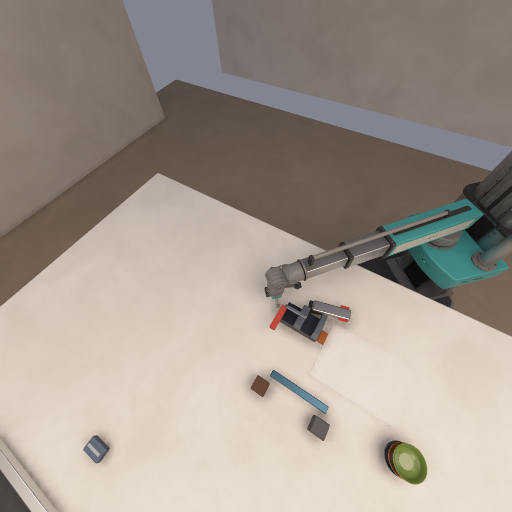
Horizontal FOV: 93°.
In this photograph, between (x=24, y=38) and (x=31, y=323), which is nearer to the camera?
(x=31, y=323)

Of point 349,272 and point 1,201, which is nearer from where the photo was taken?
point 349,272

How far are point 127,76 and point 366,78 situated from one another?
8.596 feet

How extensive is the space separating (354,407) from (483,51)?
3182 millimetres

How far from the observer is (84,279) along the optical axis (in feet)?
3.736

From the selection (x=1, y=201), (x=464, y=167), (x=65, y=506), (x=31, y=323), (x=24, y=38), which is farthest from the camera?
(x=464, y=167)

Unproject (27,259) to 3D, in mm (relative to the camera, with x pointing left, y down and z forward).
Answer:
(1963, 30, 2088)

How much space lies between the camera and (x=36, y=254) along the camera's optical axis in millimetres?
2111

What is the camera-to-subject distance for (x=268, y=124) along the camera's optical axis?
9.692 ft

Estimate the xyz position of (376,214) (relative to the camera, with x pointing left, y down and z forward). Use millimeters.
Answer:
(-1076, -370, 2169)

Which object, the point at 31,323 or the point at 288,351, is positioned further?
the point at 31,323

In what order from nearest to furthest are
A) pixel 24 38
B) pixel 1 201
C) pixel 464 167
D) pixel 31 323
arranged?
pixel 31 323 < pixel 24 38 < pixel 1 201 < pixel 464 167

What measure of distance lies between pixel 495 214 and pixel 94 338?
1691 mm

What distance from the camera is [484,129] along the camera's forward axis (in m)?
2.557

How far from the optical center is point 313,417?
796 mm

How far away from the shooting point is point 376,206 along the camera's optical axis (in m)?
2.217

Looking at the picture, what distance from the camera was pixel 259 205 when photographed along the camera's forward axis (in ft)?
7.502

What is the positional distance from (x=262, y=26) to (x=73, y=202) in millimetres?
2998

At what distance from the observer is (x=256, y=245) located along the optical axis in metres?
1.194

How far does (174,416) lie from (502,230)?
1403mm

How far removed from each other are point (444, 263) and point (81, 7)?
3199mm

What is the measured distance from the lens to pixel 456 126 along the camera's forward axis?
2.665 m

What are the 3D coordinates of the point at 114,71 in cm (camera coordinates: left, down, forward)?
(140.3, -183.0, 241.0)
